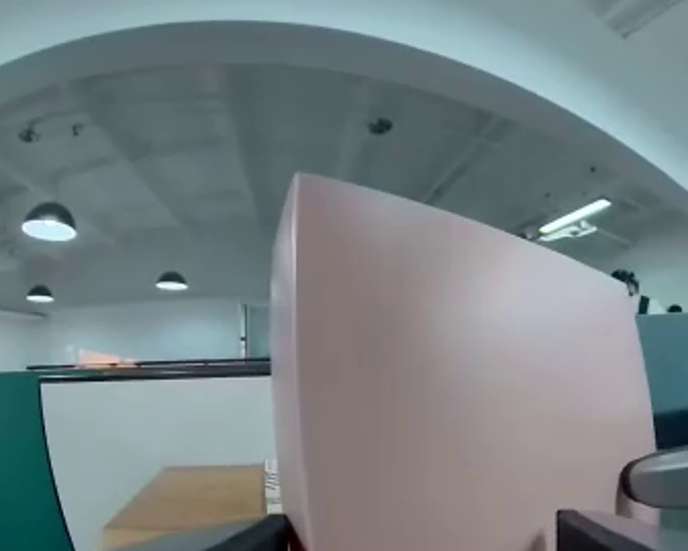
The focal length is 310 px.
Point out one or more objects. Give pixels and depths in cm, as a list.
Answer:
- pink board (444, 519): 7.5 cm

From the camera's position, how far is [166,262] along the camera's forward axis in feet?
18.822

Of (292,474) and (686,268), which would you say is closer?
(292,474)

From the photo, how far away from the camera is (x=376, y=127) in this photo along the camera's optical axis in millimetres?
2549

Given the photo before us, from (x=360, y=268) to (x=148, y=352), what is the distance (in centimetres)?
664.7

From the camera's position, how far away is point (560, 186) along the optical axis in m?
3.687

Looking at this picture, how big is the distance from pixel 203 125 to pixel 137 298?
3.615 meters

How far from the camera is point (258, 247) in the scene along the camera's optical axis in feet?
20.344

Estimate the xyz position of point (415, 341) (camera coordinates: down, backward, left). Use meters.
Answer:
(0.022, -0.102, -0.024)

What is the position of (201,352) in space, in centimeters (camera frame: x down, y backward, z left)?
(132.2, -570.4, 275.1)

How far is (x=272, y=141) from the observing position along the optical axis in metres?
3.858

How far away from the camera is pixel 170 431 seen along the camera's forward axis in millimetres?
649

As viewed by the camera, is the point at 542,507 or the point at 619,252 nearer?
the point at 542,507

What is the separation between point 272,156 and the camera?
413.7 cm

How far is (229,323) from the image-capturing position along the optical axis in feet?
19.470

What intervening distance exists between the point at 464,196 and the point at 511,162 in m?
1.022

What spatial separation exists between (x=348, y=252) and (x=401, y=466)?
0.075m
